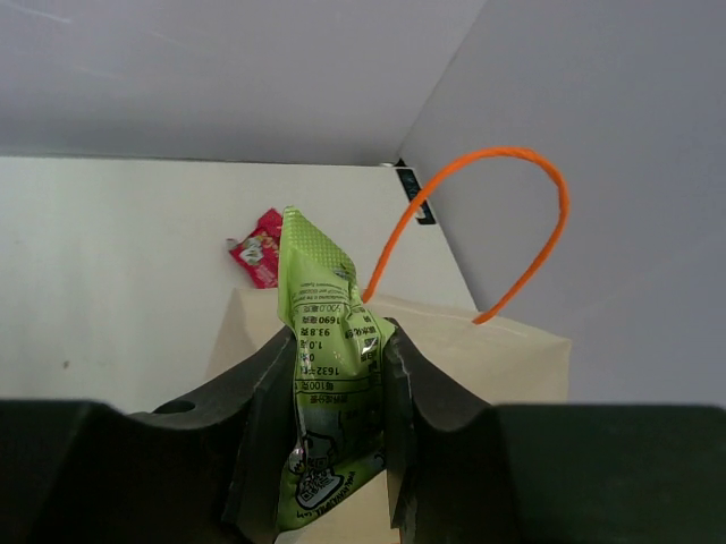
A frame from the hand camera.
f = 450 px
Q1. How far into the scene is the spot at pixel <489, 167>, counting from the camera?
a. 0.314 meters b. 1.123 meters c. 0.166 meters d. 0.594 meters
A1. d

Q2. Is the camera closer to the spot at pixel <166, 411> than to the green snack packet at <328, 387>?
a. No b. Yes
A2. b

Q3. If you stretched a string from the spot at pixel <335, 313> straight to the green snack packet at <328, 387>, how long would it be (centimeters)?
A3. 2.0 centimeters

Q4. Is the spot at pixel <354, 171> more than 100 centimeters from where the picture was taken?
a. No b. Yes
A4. a

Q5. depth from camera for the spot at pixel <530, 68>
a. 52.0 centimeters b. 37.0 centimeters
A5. a

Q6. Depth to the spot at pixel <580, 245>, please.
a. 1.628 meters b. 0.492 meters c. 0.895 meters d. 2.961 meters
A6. b

